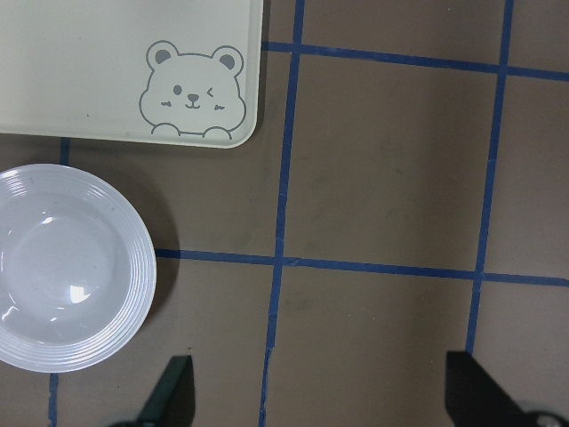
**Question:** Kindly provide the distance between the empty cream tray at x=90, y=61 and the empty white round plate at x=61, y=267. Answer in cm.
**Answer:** Approximately 22.8 cm.

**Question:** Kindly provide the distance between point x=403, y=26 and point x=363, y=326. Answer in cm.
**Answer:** Approximately 34.8 cm.

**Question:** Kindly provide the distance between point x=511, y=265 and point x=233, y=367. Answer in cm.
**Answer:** Approximately 35.2 cm.

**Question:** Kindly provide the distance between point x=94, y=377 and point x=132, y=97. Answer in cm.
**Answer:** Approximately 32.3 cm.

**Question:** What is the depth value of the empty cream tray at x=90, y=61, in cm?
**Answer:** Its depth is about 44.7 cm.

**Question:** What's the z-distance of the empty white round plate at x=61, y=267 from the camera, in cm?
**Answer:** The empty white round plate at x=61, y=267 sits about 46.0 cm away.

